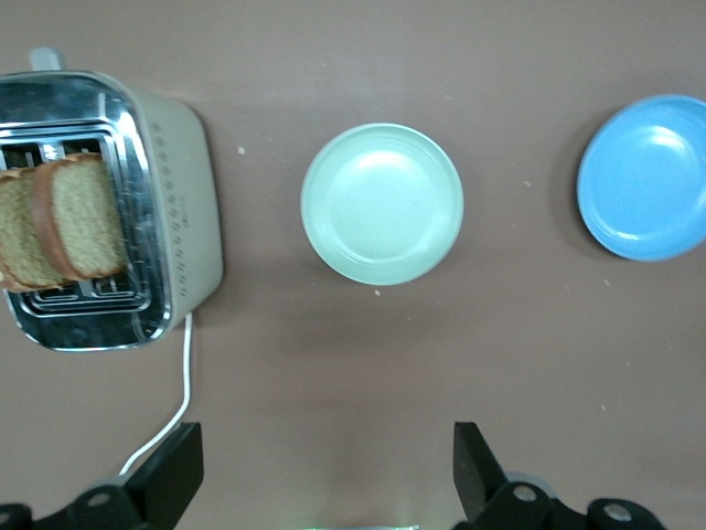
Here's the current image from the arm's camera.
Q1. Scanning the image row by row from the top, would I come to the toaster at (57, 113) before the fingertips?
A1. yes

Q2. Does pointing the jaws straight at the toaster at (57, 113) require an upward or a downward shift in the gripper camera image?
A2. up

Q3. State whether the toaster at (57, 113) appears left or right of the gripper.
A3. left

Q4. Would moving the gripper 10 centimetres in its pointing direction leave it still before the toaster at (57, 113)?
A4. yes

